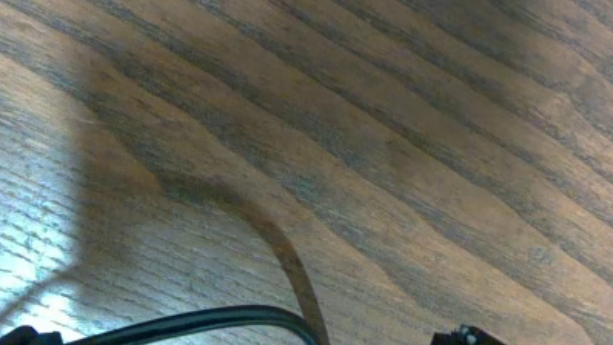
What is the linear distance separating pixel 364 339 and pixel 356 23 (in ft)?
0.282

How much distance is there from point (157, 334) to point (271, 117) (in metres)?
0.064

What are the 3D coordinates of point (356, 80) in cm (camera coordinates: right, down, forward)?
(1.2, -2.4, 13.2)

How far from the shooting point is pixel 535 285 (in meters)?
0.152

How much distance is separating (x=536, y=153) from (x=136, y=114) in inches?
4.29

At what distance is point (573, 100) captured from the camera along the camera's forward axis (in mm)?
146

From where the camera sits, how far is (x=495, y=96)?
141 mm

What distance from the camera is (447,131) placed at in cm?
13.9

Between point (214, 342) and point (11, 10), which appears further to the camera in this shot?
point (214, 342)

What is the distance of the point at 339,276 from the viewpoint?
0.454ft

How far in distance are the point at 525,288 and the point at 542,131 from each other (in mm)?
45

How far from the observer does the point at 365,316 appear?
5.59 inches

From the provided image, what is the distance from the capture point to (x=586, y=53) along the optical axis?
145 mm

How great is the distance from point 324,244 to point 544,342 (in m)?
0.076

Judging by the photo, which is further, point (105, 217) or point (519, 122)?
point (519, 122)

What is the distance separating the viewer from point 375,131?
0.135 meters

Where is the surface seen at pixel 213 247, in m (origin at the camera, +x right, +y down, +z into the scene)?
(-0.025, 0.020, 0.130)

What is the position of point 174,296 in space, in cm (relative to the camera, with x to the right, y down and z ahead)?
(-3.5, 3.3, 12.9)

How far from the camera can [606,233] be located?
15.5 cm
